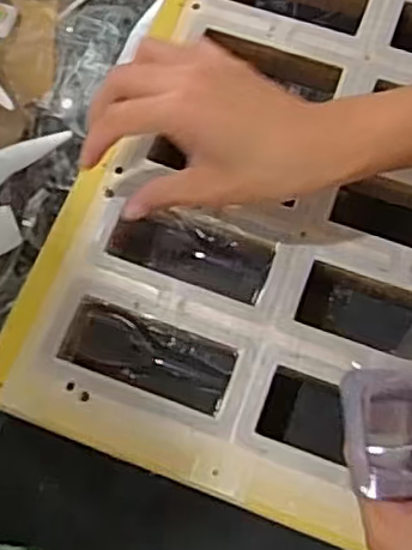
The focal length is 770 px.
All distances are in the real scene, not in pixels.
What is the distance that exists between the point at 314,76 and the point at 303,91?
29 millimetres

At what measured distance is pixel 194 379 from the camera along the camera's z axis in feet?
1.398

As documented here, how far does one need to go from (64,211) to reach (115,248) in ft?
0.131

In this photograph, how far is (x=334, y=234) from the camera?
0.435 meters

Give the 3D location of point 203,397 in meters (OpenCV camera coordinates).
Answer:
(-0.001, 0.065, 0.423)

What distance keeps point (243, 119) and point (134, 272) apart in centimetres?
11.7

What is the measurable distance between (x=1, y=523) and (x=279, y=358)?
17.5cm

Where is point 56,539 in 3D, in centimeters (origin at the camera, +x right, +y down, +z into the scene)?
(-7.9, 14.0, 43.5)

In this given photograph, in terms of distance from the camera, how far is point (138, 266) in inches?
17.31

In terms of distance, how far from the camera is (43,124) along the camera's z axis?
0.509 meters

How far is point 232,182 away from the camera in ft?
1.254

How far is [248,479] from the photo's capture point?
1.323ft

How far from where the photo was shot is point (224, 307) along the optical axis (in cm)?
42.7

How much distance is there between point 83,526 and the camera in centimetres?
43.6

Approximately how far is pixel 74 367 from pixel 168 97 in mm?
156

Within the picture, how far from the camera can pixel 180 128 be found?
0.375 m

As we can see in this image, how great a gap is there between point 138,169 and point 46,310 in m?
0.096

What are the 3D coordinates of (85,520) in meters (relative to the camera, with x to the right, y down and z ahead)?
(-0.064, 0.131, 0.437)
